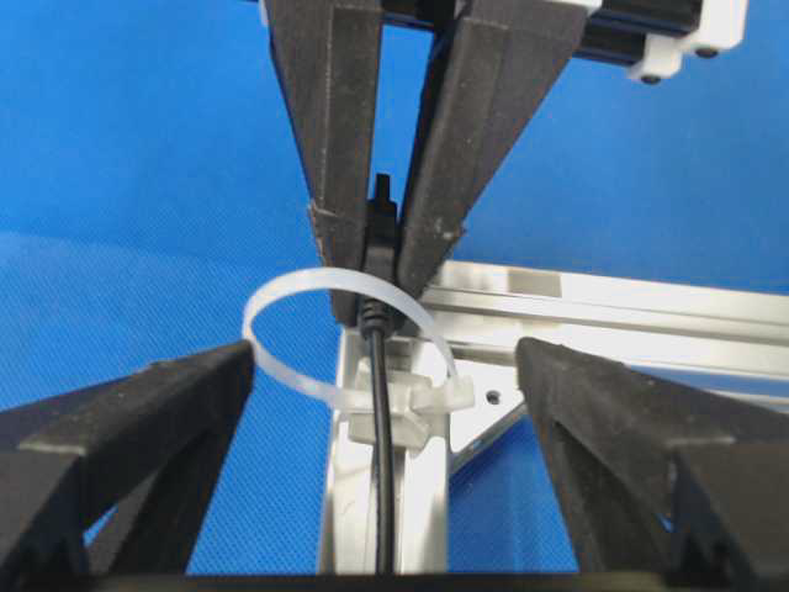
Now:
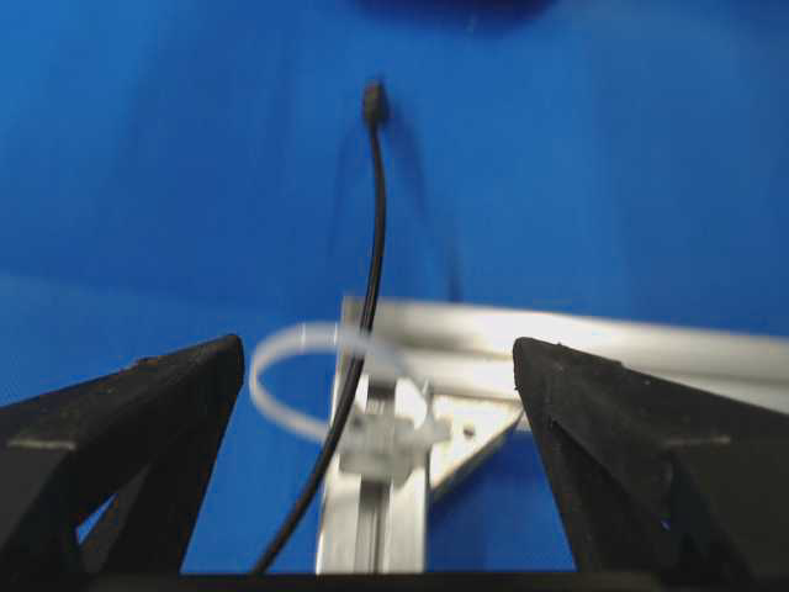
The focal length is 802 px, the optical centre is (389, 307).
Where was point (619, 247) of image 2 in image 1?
[653, 206]
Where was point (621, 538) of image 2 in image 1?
on the gripper
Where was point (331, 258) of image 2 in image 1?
hidden
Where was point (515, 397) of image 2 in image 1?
hidden
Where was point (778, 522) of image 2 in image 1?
on the gripper
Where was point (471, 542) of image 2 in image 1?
[493, 518]
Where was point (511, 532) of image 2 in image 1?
[536, 508]
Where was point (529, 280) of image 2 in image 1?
[556, 239]
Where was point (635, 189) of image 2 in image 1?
[670, 146]
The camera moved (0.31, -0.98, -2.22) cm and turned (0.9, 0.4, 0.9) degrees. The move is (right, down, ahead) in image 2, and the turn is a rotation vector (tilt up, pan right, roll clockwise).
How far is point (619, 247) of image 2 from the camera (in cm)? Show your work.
Same point in image 1: (653, 206)
Lens distortion: small
Corrected for the turn = (653, 206) rotated by (-0.9, -0.4, -0.9) degrees = (645, 215)
Disparity in y = 215 - 247 = -32 px
Pixels from centre = 215 - 307 = -92 px
Depth = (focal length × move down - pixels from centre × move ahead) / disparity = (802 × (-0.98) - (-92) × (-2.22)) / (-32) = (-785.96 - 204.24) / (-32) = -990.2 / (-32) = 30.9 cm
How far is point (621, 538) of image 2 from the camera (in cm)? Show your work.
Same point in image 1: it moves with the camera, so can't triangulate
Estimated depth ≈ 11.5 cm
